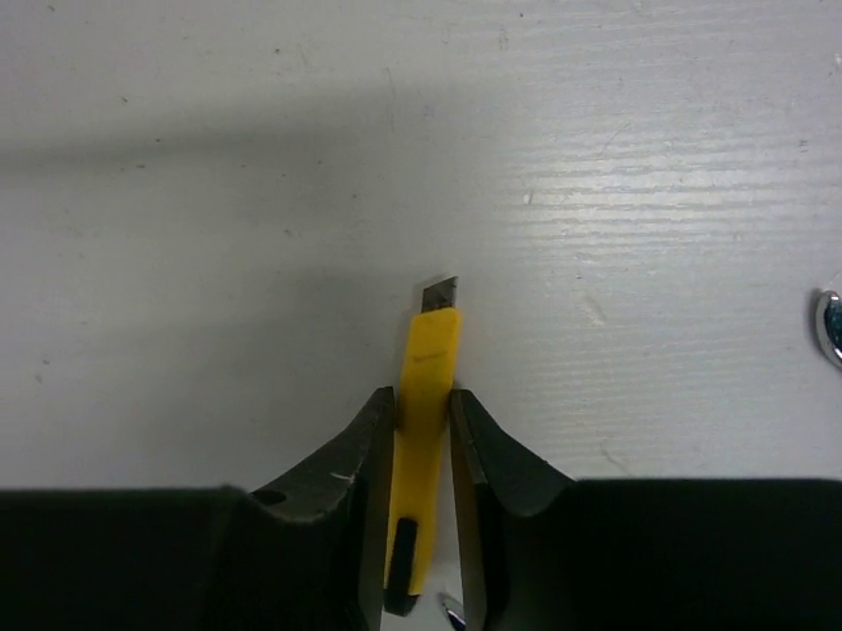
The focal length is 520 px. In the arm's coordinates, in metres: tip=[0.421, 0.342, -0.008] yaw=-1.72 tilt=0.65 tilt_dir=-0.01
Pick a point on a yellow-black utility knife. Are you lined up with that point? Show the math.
Yellow-black utility knife: at (432, 345)
Going straight down, the gripper lands at: (420, 400)
Offset right in the picture ~ 0.004 m
Offset up in the picture ~ 0.017 m
Picture right, in the arm's axes = (cos(yaw), sin(yaw)) = (cos(-1.72), sin(-1.72)) = (-0.149, -0.989)
Picture up, in the arm's axes = (-sin(yaw), cos(yaw)) = (0.989, -0.149)
Move = offset right * picture right + offset up * picture up = 0.004 * (-0.149, -0.989) + 0.017 * (0.989, -0.149) = (0.016, -0.006) m
Target = tip + move = (0.421, 0.342) + (0.016, -0.006) = (0.437, 0.336) m
Length of the move = sqrt(0.016**2 + (-0.006)**2) = 0.017 m
Lined up (within 0.02 m)? 0.017 < 0.02, so yes
